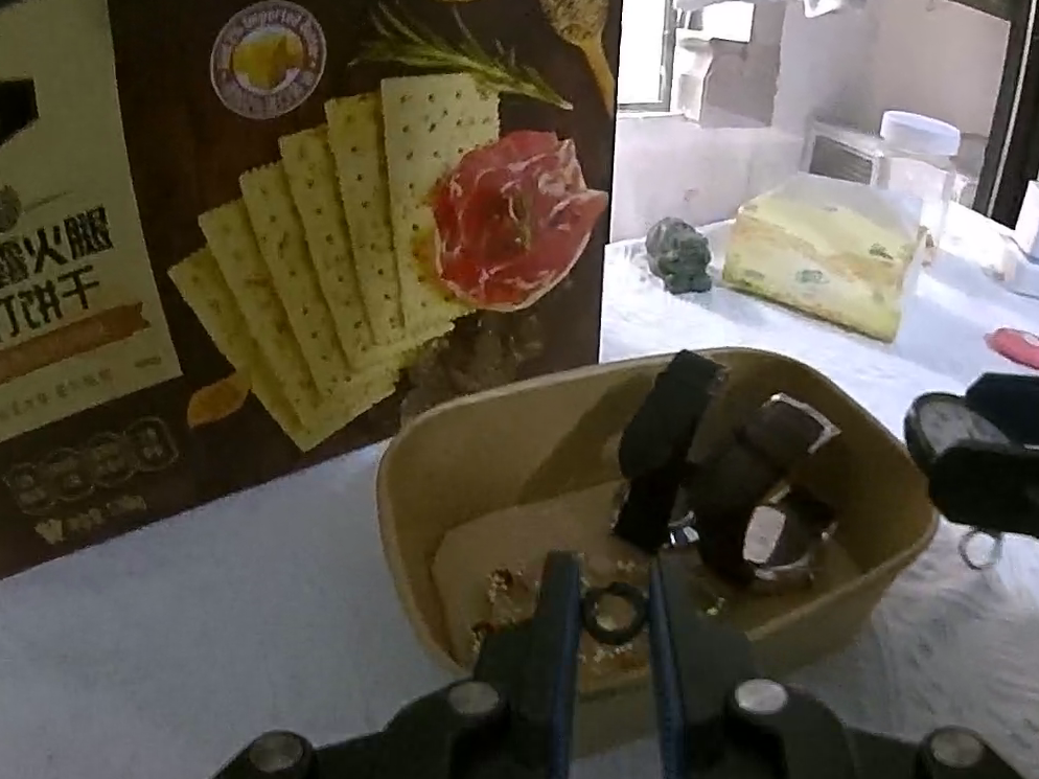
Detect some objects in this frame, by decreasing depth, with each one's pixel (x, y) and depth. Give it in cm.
yellow tissue pack: [831, 250]; 37.0 cm
red oval object: [518, 211]; 25.7 cm
brown cardboard tray: [511, 475]; 23.5 cm

